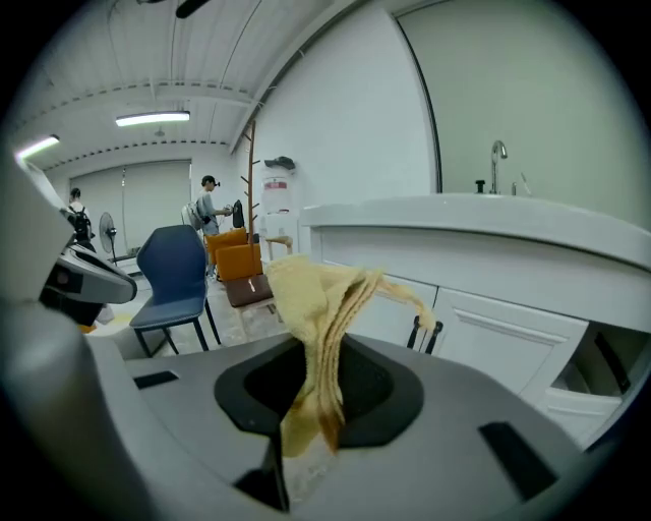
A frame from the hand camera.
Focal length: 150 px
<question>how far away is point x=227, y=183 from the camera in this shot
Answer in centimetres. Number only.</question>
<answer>328</answer>
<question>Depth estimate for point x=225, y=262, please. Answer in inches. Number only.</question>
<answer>64</answer>
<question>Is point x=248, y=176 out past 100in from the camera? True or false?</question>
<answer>False.</answer>
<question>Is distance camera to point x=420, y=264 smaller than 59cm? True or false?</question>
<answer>True.</answer>
